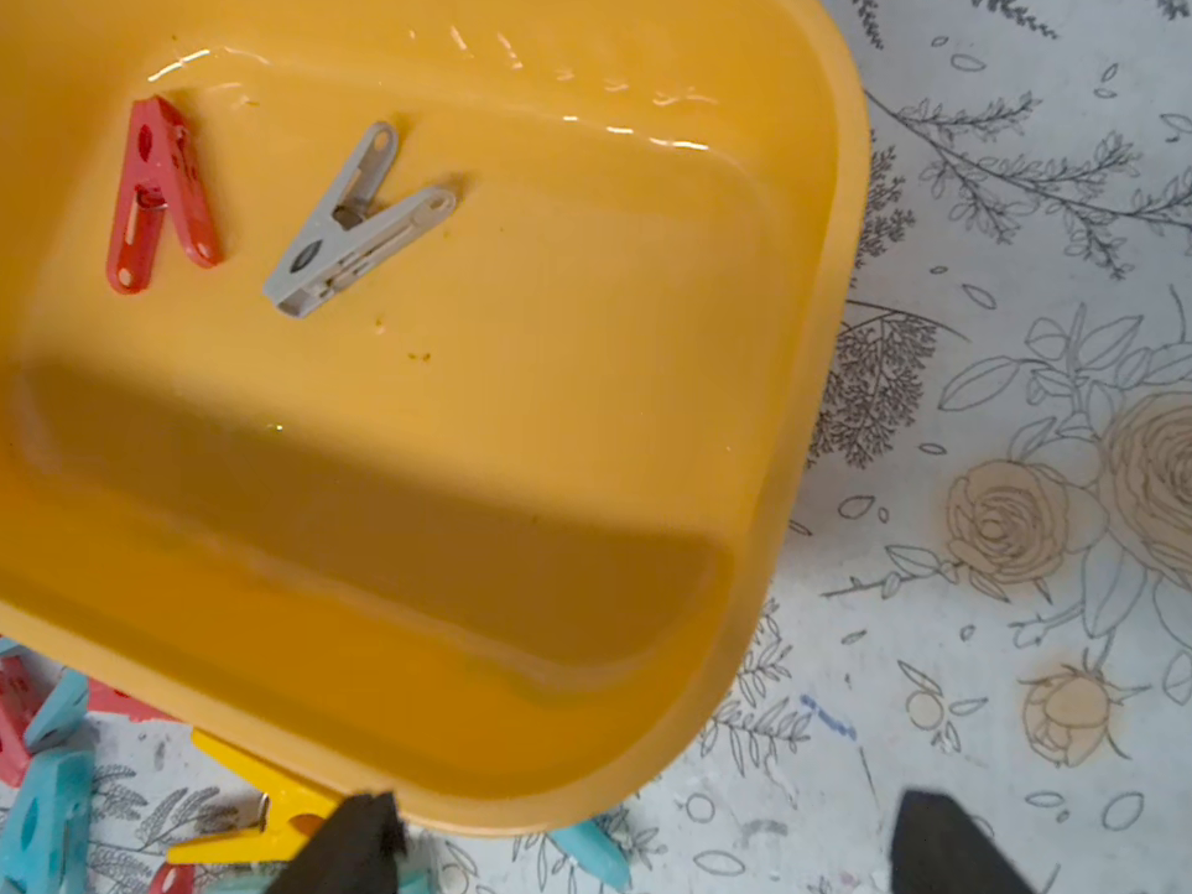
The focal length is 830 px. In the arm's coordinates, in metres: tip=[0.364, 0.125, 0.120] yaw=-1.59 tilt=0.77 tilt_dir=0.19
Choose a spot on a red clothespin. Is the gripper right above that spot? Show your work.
Red clothespin: pixel (156, 171)
Spot straight below the gripper: (735, 732)
Error right in the image ~ -0.165 m
Error up in the image ~ 0.140 m
Image right, in the arm's axes = (cos(yaw), sin(yaw)) = (cos(-1.59), sin(-1.59)) = (-0.019, -1.000)
Image up, in the arm's axes = (-sin(yaw), cos(yaw)) = (1.000, -0.019)
Move = error right * image right + error up * image up = -0.165 * (-0.019, -1.000) + 0.140 * (1.000, -0.019) = (0.143, 0.162) m
Goal = tip + move = (0.364, 0.125) + (0.143, 0.162) = (0.507, 0.287) m
Distance to move = sqrt(0.143**2 + 0.162**2) = 0.216 m
Lined up (within 0.02 m)? 0.216 >= 0.02, so no
